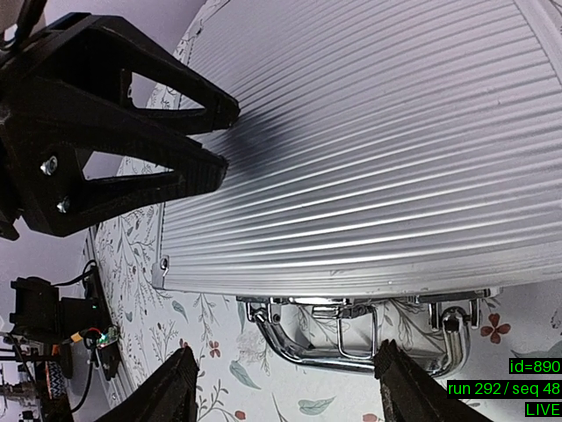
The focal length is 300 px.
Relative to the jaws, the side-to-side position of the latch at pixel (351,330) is 34mm to the right.
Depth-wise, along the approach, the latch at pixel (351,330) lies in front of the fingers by 39mm.
